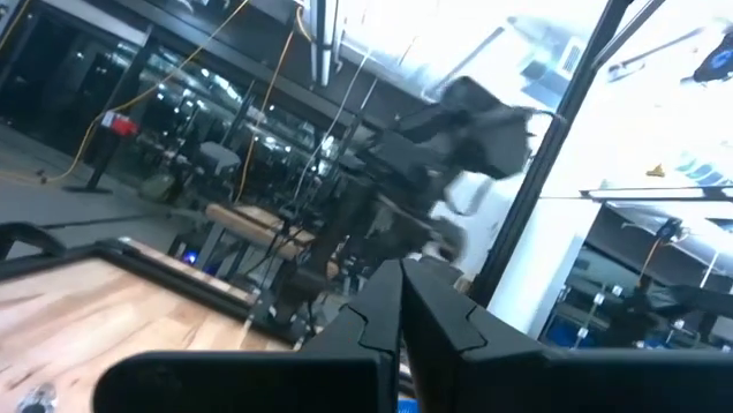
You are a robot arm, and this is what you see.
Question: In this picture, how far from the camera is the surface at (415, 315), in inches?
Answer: 3.3

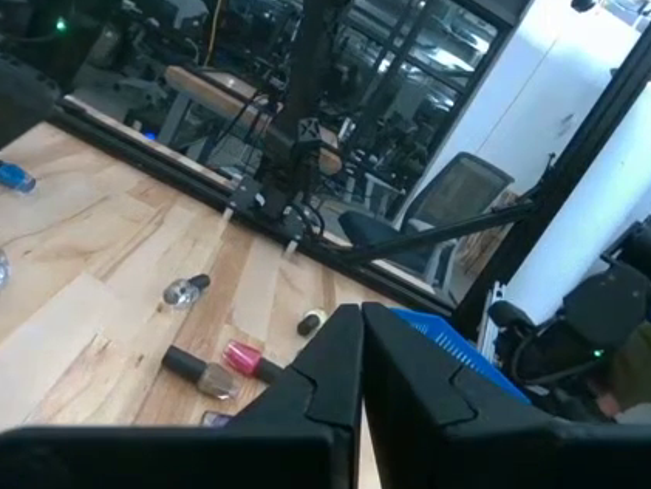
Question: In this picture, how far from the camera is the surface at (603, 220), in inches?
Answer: 166.8

